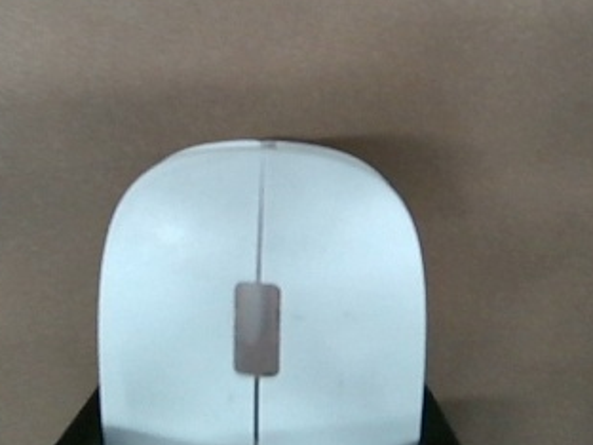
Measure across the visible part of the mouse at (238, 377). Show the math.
Actual size ≈ 5.5 cm
Endpoints: (101, 377), (422, 377)
Size in the image = 422 − 101 = 321 px
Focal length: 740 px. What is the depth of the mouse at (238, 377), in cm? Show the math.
Distance from the camera = focal length × actual size ÷ size in the image = 740 × 5.5 ÷ 321 = 12.7 cm
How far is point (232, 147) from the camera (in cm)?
12.1
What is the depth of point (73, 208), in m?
0.149
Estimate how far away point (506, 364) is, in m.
0.149
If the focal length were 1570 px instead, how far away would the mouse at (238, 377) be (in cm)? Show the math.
Distance from the camera = focal length × actual size ÷ size in the image = 1570 × 5.5 ÷ 321 = 26.9 cm
